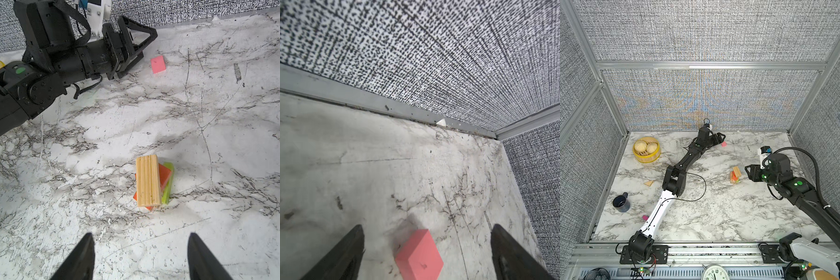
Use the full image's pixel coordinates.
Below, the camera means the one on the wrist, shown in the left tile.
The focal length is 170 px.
Input: Measure the sideways offset of the tower at (147, 180) from the jaws. Use centimetres. Roughly is fine.
Output: Roughly 1 centimetre right for the tower at (147, 180).
